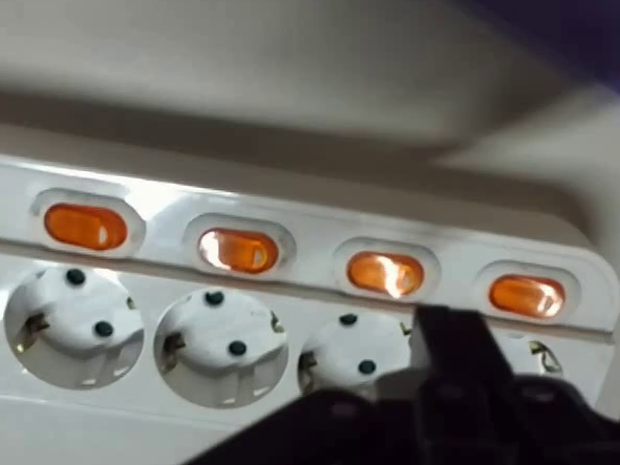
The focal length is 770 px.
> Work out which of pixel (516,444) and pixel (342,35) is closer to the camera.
pixel (516,444)
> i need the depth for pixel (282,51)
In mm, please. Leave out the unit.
231
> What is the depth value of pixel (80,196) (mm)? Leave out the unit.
208
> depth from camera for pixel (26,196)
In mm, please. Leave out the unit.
208
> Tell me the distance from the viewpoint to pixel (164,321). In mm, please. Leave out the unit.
224
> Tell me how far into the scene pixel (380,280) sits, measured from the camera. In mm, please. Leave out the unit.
221
